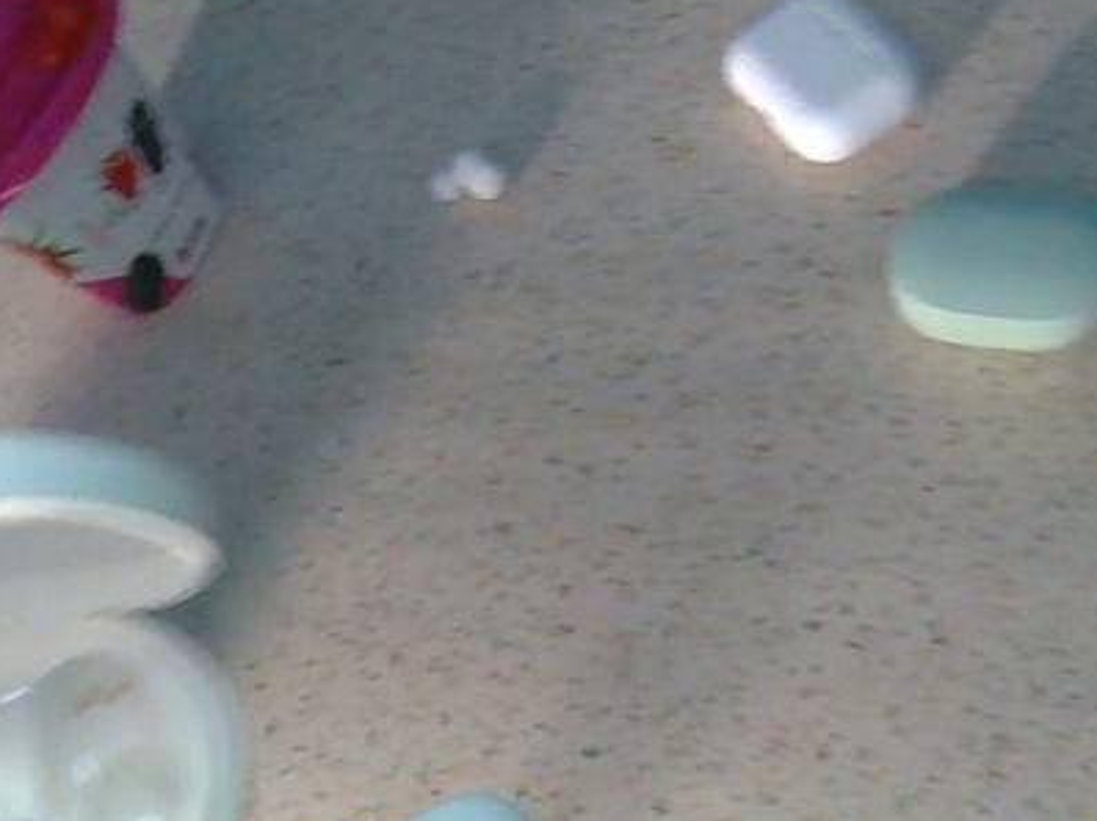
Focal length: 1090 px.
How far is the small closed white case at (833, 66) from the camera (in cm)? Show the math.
Physical span: about 4.3 cm
Edge pixels: (771, 126), (879, 23)
Apparent span = sqrt((879 - 771)^2 + (126 - 23)^2) = 149 px
Depth = focal length * physical span / apparent span = 1090 * 4.3 / 149 = 31.5 cm
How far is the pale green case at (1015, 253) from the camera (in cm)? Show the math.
Physical span: about 4.5 cm
Edge pixels: (1007, 350), (1022, 185)
Apparent span = sqrt((1022 - 1007)^2 + (350 - 185)^2) = 166 px
Depth = focal length * physical span / apparent span = 1090 * 4.5 / 166 = 29.5 cm
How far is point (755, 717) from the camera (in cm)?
29.4
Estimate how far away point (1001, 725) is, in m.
0.272
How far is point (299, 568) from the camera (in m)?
0.358
